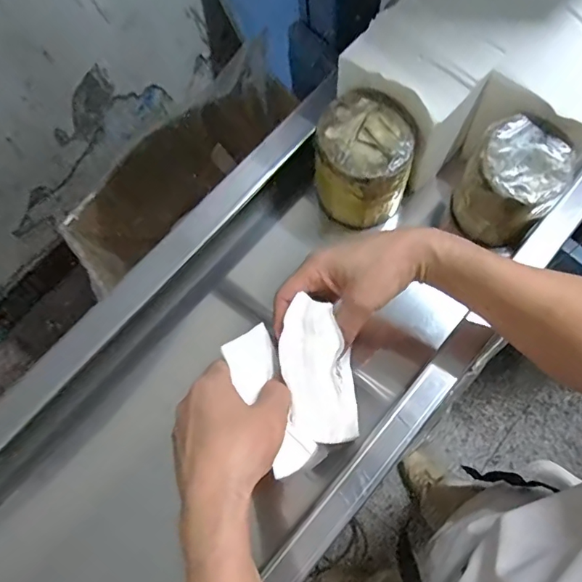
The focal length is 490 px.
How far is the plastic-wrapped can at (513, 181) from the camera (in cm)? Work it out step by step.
Edge pixels: (546, 122), (475, 243)
Actual span ≈ 14.3 cm
Span in the image = √((546 - 475)² + (243 - 122)²) = 140 px
Depth = focal length × actual span / span in the image = 490 × 14.3 / 140 = 50.0 cm
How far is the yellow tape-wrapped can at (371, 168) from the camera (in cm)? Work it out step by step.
Edge pixels: (364, 89), (364, 230)
Actual span ≈ 14.4 cm
Span in the image = 230 - 89 = 141 px
Depth = focal length × actual span / span in the image = 490 × 14.4 / 141 = 50.0 cm
